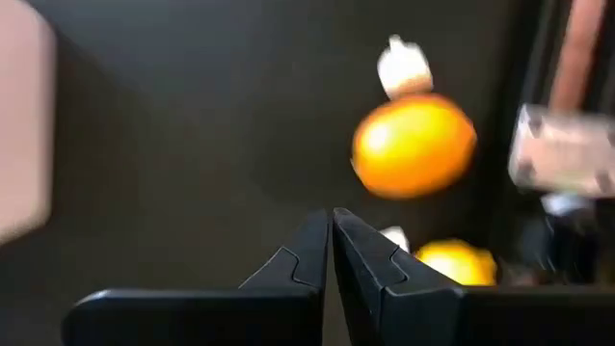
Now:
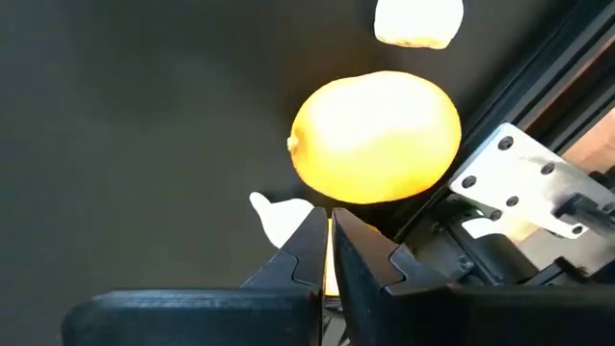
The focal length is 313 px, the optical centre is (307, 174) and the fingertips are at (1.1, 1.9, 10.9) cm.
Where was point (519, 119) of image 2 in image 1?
[538, 97]
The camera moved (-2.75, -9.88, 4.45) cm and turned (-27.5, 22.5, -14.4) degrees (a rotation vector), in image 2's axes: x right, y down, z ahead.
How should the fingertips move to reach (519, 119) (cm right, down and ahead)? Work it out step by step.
In image 1: (538, 97)
Lens distortion: small
Without the rotation = (538, 97) rotated by (27.5, -22.5, 14.4) degrees = (439, -8)
Shift in y = -8 - 119 = -127 px
Pixels from centre = -8 - 174 = -182 px
Depth = (focal length * move down - pixels from centre * move ahead) / shift = (313 * (-9.88) - (-182) * 4.45) / (-127) = (-3092.44 - (-809.9)) / (-127) = -2282.54 / (-127) = 18.0 cm
Right of the camera = (x - centre x) * depth / focal length = (519 - 307) * 18.0 / 313 = 12.2 cm
Down from the camera = (y - centre y) * depth / focal length = (119 - 174) * 18.0 / 313 = -3.2 cm
Offset = (right, down, depth) - fingertips = (12.2, -3.2, 18.0) - (1.1, 1.9, 10.9) = (11.1, -5.1, 7.1) cm
Between the fingers? no
